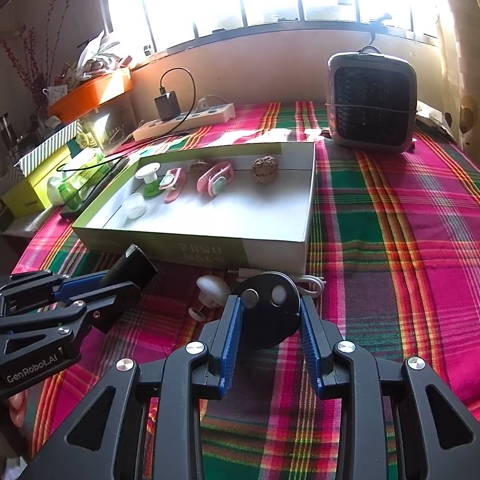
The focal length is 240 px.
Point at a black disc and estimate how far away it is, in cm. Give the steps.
Location: (267, 322)
Endpoints: (263, 273), (272, 346)
Apparent size = sqrt((272 - 263)^2 + (346 - 273)^2) = 74 px
Actual size ≈ 3.8 cm
Depth = focal length * actual size / apparent size = 240 * 3.8 / 74 = 12.3 cm
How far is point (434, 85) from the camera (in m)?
0.38
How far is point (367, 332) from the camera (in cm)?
12.6
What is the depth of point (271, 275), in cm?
12.1
